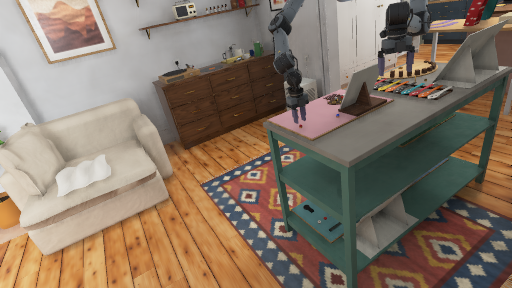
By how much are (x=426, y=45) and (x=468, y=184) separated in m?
4.902

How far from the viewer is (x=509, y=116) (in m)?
2.637

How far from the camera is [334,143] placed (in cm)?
117.1

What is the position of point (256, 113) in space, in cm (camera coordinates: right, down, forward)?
(0.7, -41.7, 369.7)

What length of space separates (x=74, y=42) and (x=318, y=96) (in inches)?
108.02

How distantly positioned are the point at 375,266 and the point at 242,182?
1.302 m

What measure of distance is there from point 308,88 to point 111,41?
2229 millimetres

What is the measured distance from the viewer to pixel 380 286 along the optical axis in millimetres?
1412

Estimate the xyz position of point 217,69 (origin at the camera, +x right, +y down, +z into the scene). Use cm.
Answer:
(-46.1, -89.2, 323.8)

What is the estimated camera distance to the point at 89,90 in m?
3.017

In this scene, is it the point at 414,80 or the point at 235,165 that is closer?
the point at 414,80

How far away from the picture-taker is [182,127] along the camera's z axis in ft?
10.437

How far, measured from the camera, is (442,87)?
149.0 centimetres

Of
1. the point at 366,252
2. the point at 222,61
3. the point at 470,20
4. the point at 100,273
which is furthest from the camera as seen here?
the point at 222,61

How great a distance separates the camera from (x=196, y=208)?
228.2cm

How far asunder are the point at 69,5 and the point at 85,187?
1925 millimetres

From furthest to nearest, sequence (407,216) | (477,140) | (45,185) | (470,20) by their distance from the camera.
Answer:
(470,20) → (477,140) → (45,185) → (407,216)

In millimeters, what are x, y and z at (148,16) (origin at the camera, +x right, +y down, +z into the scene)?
(-1229, -1458, 3090)

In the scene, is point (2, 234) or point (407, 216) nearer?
point (407, 216)

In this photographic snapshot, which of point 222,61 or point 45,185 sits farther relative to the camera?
point 222,61

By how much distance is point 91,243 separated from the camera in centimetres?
213.9

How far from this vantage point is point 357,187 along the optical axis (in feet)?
4.563

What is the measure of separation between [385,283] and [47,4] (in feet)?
11.846
